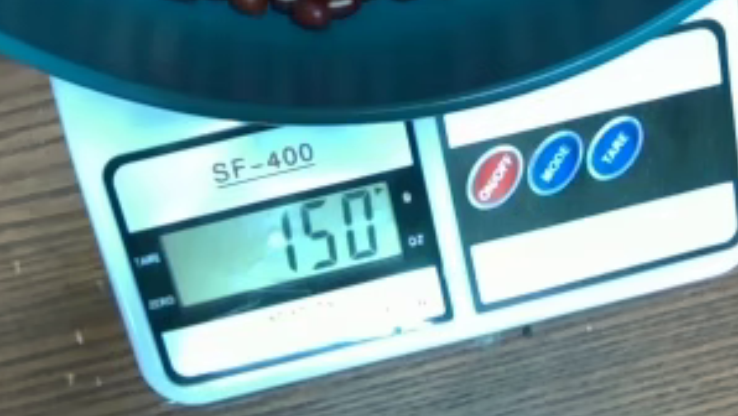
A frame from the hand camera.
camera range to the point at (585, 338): 8.2 in
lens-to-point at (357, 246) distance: 7.3 in
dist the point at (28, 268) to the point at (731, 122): 6.8 in
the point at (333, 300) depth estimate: 7.4 in
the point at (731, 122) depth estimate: 7.3 in
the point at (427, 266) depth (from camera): 7.4 in
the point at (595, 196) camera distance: 7.4 in
